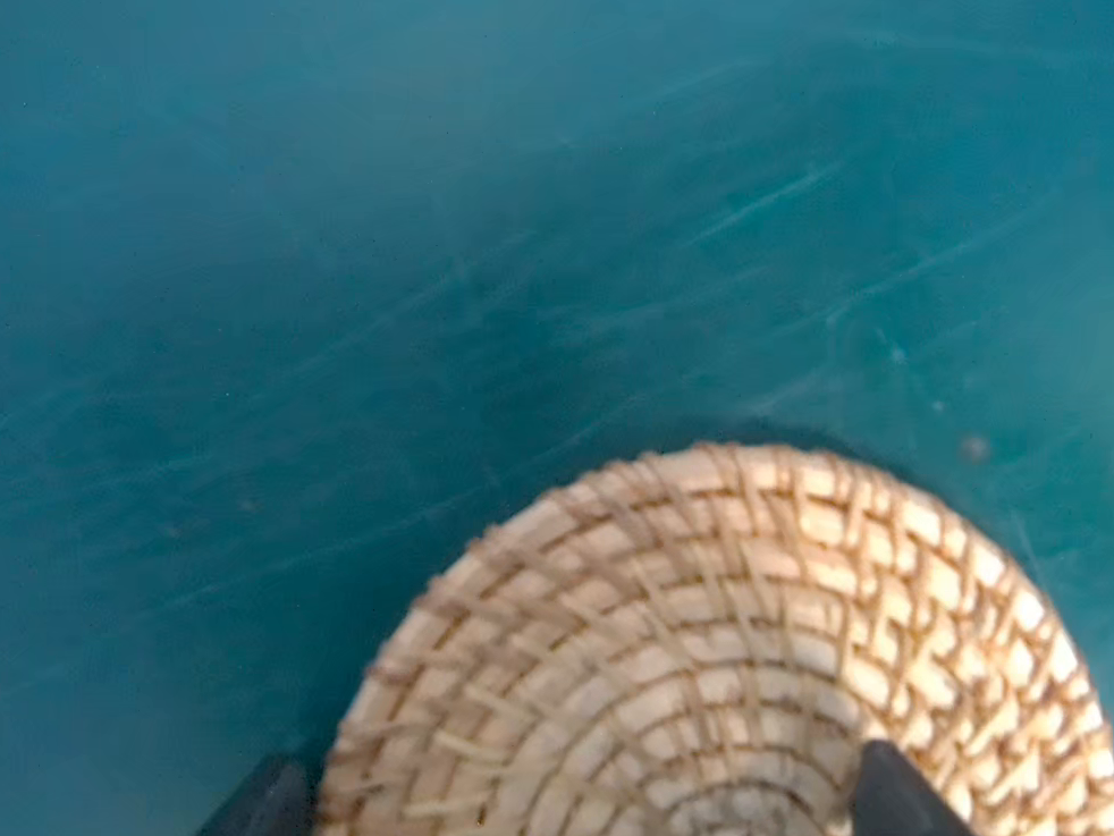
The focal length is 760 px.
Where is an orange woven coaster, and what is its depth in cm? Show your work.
Position in the image: (717, 678)
Edges: (354, 698), (1097, 698)
Span in pixels = 1097 − 354 = 743 px
Actual span ≈ 9.0 cm
Depth = focal length × actual span / span in pixels = 760 × 9.0 / 743 = 9.2 cm
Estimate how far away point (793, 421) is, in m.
0.10
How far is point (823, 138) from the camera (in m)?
0.10
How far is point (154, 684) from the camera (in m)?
0.10
